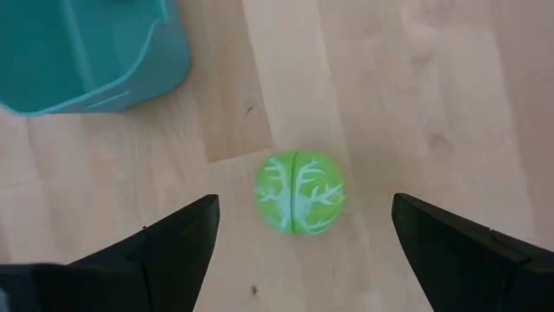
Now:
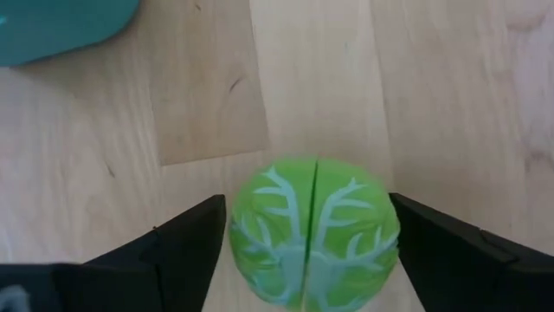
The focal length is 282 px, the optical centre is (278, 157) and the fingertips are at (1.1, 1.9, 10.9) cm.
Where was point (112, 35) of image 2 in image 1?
[175, 87]
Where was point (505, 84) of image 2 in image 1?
[412, 95]
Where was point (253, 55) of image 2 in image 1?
[258, 91]
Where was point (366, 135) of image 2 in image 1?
[331, 131]
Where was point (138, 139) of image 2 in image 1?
[193, 148]
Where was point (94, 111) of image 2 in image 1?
[165, 133]
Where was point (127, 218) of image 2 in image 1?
[190, 196]
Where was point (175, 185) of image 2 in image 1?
[218, 174]
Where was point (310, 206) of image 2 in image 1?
[292, 174]
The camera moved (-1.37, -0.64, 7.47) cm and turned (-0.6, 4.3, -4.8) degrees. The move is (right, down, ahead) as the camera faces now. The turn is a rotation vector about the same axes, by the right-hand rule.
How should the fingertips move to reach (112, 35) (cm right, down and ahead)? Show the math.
Same point in image 1: (175, 87)
Lens distortion: small
With the camera's turn undone = (175, 87) rotated by (0.6, -4.3, 4.8) degrees = (157, 72)
Parallax in x = 157 - 112 = 45 px
Pixels from centre = 157 - 278 = -121 px
Depth = (focal length × move right - pixels from centre × move ahead) / parallax = (282 × (-1.37) - (-121) × 7.47) / 45 = (-386.34 - (-903.87)) / 45 = 517.53 / 45 = 11.5 cm
Right of the camera = (x - centre x) × depth / focal length = (112 - 278) × 11.5 / 282 = -6.8 cm
Down from the camera = (y - centre y) × depth / focal length = (35 - 157) × 11.5 / 282 = -5.0 cm
From the fingertips = (right, down, depth) - fingertips = (-6.8, -5.0, 11.5) - (1.1, 1.9, 10.9) = (-7.9, -6.9, 0.6) cm
Would the fingertips close on that exact spot? no
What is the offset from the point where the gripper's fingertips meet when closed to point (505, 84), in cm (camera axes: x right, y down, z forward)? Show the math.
Same point in image 1: (412, 95)
Lens distortion: small
With the camera's turn undone = (412, 95) rotated by (0.6, -4.3, 4.8) degrees = (392, 104)
Parallax in x = 392 - 505 = -113 px
Pixels from centre = 392 - 278 = 114 px
Depth = (focal length × move right - pixels from centre × move ahead) / parallax = (282 × (-1.37) - 114 × 7.47) / (-113) = (-386.34 - 851.58) / (-113) = -1237.92 / (-113) = 11.0 cm
Right of the camera ≈ 9.0 cm
Down from the camera ≈ -2.9 cm
From the fingertips = (right, down, depth) - fingertips = (9.0, -2.9, 11.0) - (1.1, 1.9, 10.9) = (7.9, -4.8, 0.1) cm
Would the fingertips close on that exact spot? no
